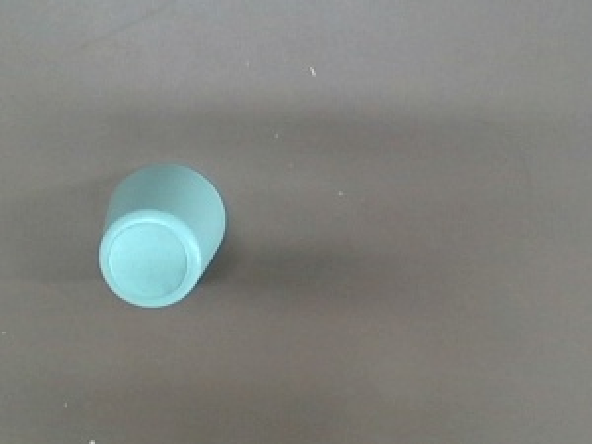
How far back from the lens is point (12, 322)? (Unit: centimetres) 50.7 centimeters
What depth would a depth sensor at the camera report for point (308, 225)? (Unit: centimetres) 49.8 centimeters
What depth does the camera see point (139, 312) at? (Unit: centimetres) 50.9 centimeters
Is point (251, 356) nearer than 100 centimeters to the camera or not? Yes
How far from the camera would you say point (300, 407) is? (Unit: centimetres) 53.4 centimeters
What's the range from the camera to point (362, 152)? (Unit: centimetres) 48.6 centimeters
